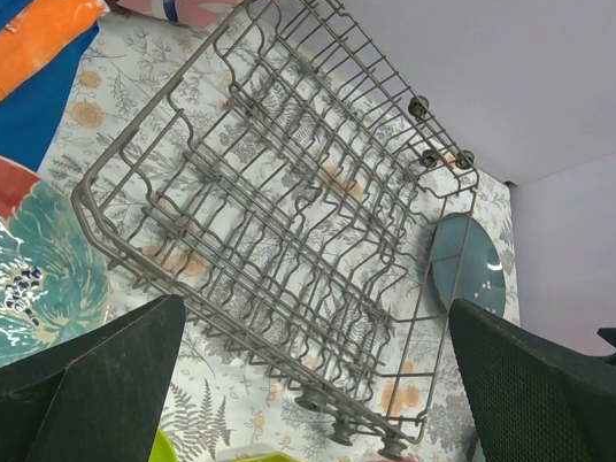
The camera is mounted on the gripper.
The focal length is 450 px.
- which is deeper point (272, 52) or point (226, 278)
- Point (272, 52)
- distance camera point (433, 145)
- 77.1 cm
- Which is further into the scene, point (387, 179) or point (56, 231)?
- Point (387, 179)
- how far behind point (245, 39), depth-wise, is point (551, 247)?
- 31.4 cm
- Roughly how far is point (272, 52) from point (245, 39) in the actual scene?
- 4.4 cm
- Kindly provide the distance between point (56, 231) and point (387, 179).
- 47.3 cm
- If you stretched a string from point (226, 278) straight to point (433, 145), how long would it be?
- 45.7 cm
